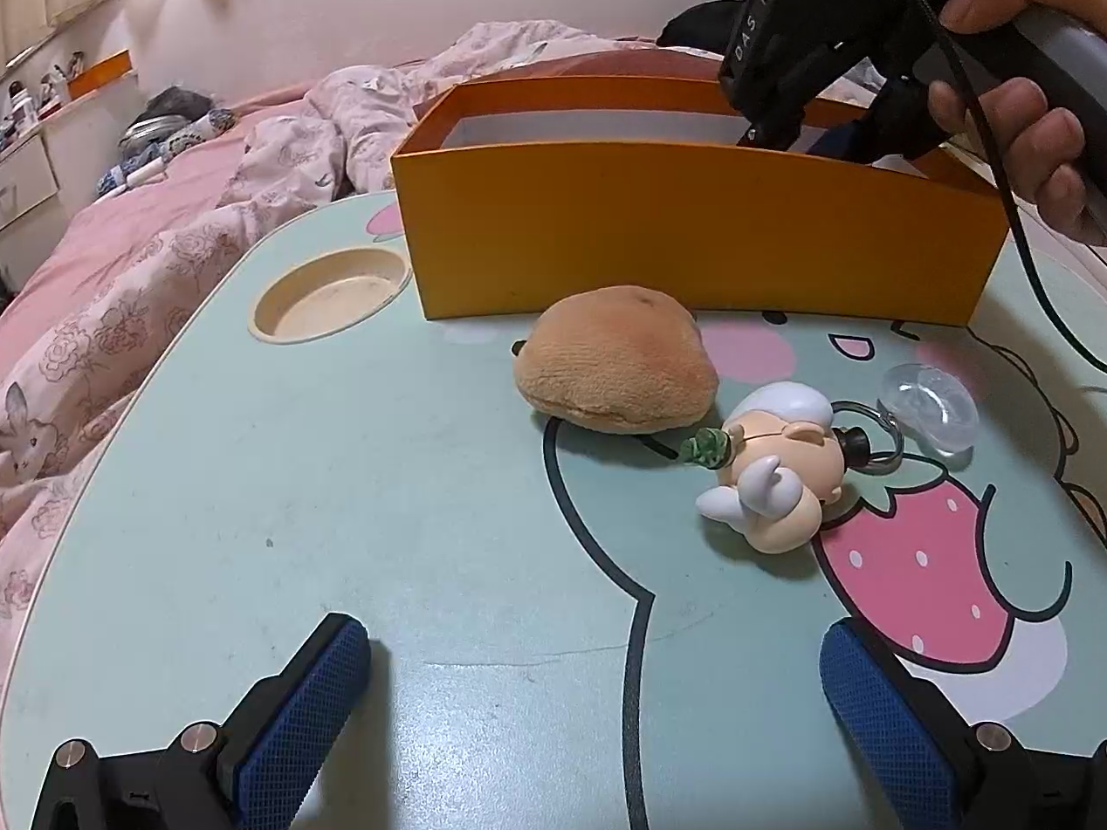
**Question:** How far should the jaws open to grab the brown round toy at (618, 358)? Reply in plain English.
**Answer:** Side to side, the width of the brown round toy at (618, 358) is about 2.0 inches.

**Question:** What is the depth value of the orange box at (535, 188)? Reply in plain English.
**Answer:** The orange box at (535, 188) lies at roughly 6.2 inches from the camera.

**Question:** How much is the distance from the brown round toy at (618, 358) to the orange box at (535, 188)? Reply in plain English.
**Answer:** The segment joining the brown round toy at (618, 358) and the orange box at (535, 188) has a length of 2.9 inches.

